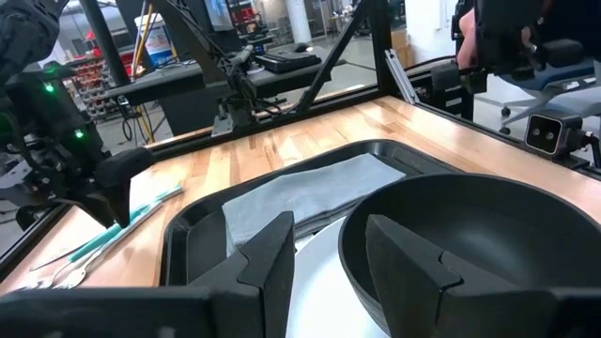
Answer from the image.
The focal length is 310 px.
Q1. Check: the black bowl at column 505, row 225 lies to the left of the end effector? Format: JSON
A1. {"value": false}

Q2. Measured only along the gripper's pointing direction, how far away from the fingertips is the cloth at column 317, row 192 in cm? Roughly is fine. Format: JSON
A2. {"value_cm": 27}

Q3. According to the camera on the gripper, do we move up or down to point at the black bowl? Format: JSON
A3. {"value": "down"}

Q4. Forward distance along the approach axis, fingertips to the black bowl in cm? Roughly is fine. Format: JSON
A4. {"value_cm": 11}

